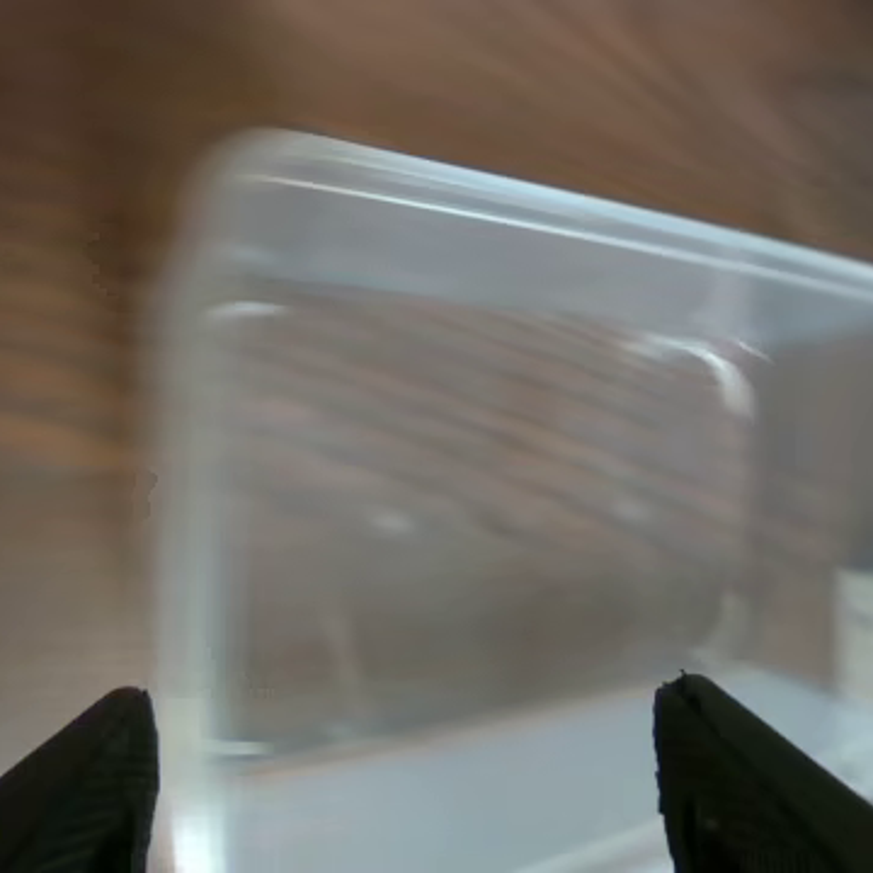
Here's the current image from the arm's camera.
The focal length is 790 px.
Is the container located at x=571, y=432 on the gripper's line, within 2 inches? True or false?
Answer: false
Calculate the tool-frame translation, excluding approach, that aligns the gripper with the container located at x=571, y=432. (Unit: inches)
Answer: right 2.3 inches, down 2.9 inches
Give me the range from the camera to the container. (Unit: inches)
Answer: 13.2 inches
